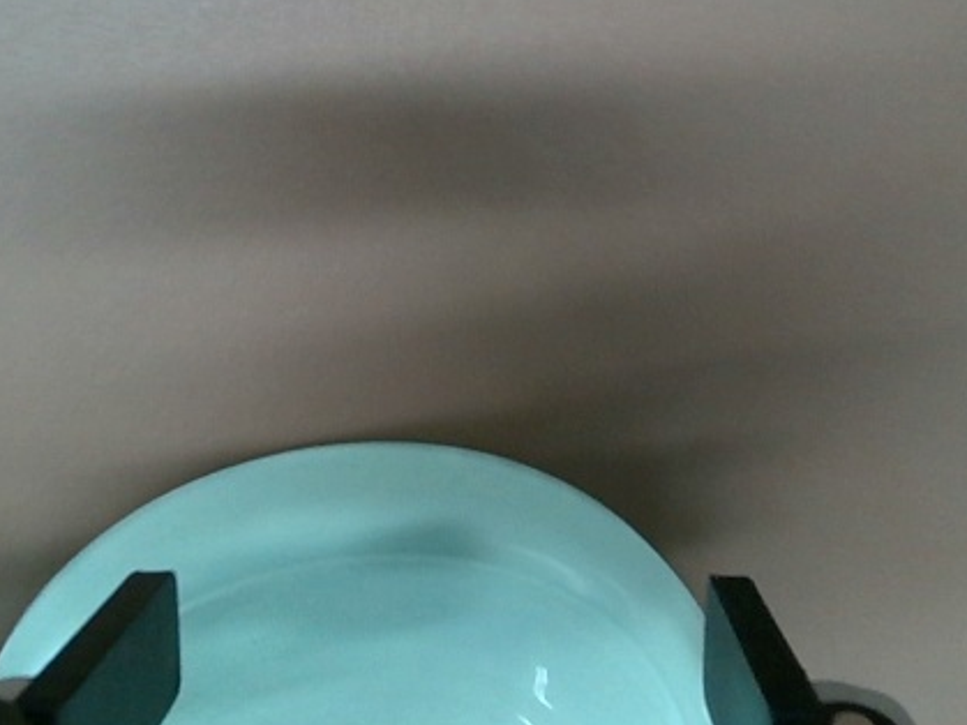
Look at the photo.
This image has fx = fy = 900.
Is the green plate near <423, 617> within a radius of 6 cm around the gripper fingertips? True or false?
True.
